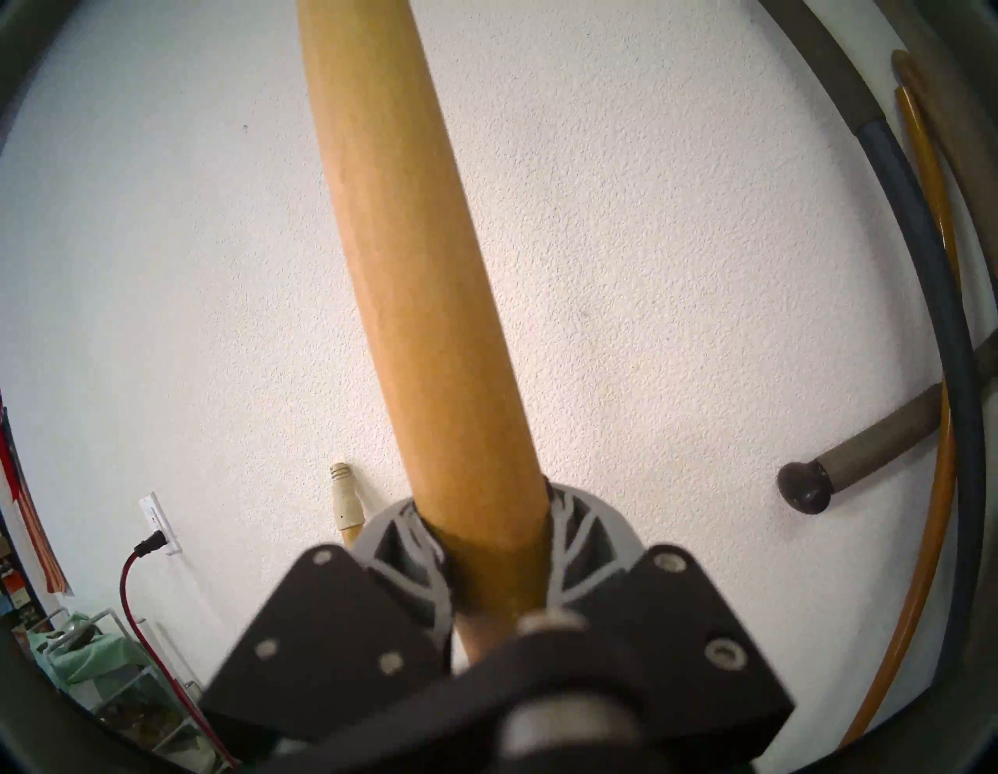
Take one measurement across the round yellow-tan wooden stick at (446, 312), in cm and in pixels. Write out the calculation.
Real span ~ 3.1 cm
Opposite edges: (367, 335), (493, 300)
Span in the image = sqrt((493 - 367)**2 + (335 - 300)**2) = 131 px
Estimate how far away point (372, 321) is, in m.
0.086
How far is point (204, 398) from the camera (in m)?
0.478
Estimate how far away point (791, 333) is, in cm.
29.0
